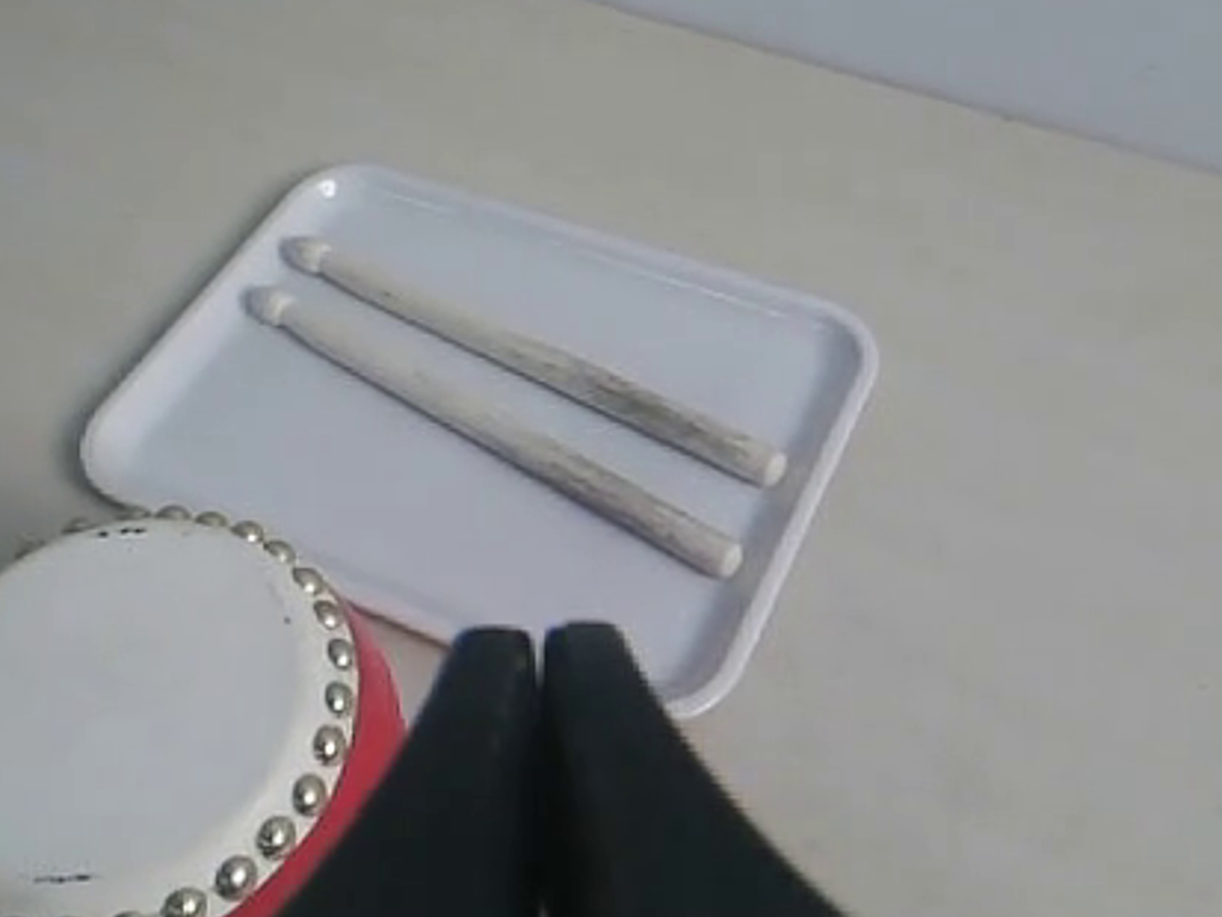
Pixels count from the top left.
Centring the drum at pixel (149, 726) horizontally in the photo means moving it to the right.
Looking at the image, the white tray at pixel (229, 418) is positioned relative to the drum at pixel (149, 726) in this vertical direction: up.
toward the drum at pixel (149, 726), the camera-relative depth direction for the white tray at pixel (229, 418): closer
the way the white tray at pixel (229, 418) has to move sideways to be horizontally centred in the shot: right.
